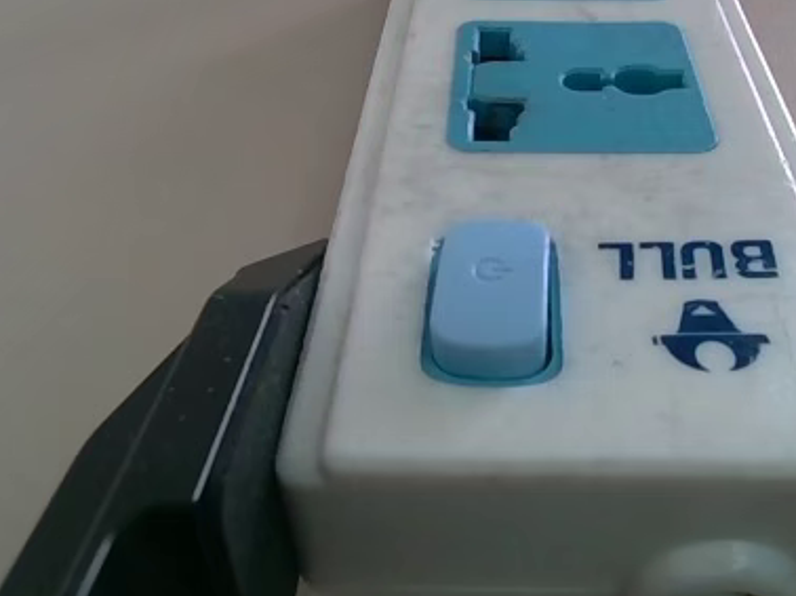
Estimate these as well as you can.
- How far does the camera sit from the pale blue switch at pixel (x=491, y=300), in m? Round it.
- 0.08 m
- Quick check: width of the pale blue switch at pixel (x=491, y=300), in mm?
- 12 mm
